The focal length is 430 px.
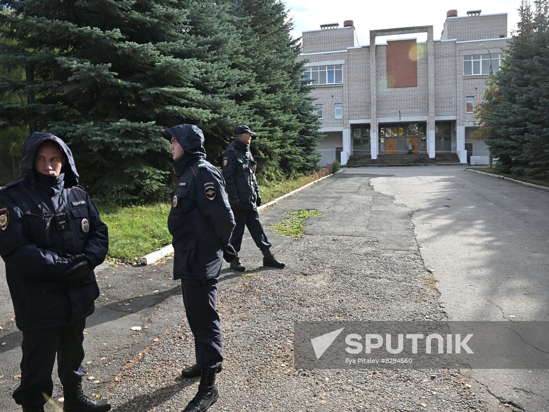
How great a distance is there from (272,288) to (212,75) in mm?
8348

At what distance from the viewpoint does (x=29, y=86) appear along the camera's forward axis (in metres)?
10.4

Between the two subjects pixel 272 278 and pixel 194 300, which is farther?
pixel 272 278

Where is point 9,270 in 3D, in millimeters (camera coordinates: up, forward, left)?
(-434, 2835, 1776)

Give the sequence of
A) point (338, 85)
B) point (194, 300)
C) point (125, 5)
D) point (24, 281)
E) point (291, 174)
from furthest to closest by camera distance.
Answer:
1. point (338, 85)
2. point (291, 174)
3. point (125, 5)
4. point (194, 300)
5. point (24, 281)

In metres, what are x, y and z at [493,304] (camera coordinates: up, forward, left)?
(-1.16, 5.07, -2.60)

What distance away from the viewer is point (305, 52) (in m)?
53.4

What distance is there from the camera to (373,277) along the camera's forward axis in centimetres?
618

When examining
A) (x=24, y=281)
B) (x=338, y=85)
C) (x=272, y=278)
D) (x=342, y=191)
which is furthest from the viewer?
(x=338, y=85)

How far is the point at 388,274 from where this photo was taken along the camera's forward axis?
249 inches

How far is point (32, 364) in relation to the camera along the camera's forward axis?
278cm

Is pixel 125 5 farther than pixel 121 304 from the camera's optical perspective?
Yes

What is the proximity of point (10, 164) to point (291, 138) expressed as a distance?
84.7 feet

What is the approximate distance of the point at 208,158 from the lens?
1409 cm

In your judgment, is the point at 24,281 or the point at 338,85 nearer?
the point at 24,281

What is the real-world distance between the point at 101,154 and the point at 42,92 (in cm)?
248

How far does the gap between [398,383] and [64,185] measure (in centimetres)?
298

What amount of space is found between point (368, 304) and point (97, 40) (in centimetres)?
892

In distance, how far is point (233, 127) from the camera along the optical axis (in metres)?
12.7

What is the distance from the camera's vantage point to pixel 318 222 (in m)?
10.7

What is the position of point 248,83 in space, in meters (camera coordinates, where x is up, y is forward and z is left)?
(4.44, 15.45, 0.94)

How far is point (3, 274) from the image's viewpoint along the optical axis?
672cm

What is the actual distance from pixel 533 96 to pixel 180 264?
2112 centimetres
